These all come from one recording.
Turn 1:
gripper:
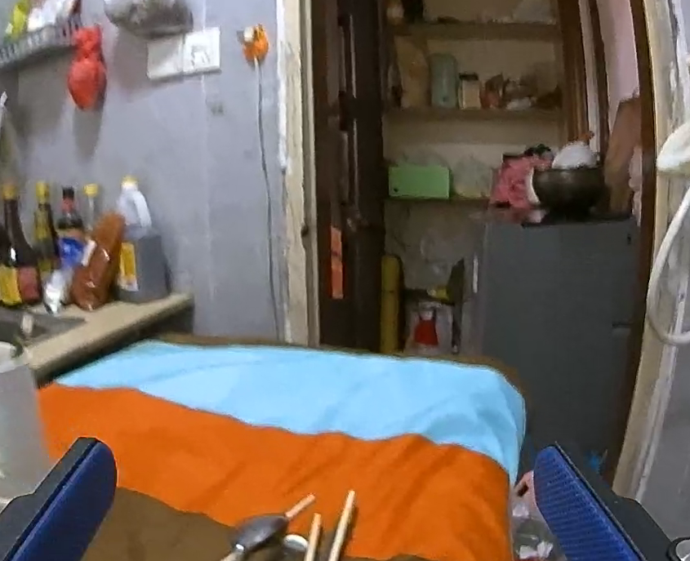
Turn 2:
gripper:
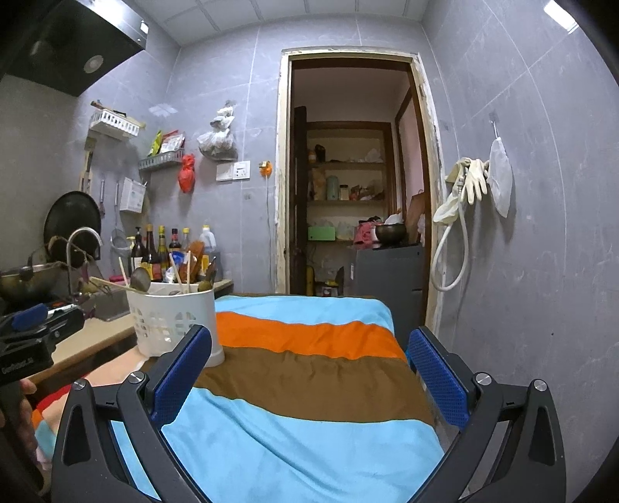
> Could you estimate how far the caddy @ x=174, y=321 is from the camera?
Close to 32.5 centimetres.
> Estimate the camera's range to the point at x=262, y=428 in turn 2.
Roughly 20.2 centimetres from the viewpoint.
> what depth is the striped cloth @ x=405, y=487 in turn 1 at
Around 37.1 centimetres.
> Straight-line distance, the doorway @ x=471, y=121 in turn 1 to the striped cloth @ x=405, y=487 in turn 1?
It comes to 197.5 centimetres.
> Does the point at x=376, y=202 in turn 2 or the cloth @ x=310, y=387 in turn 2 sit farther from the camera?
I'd go with the point at x=376, y=202 in turn 2.
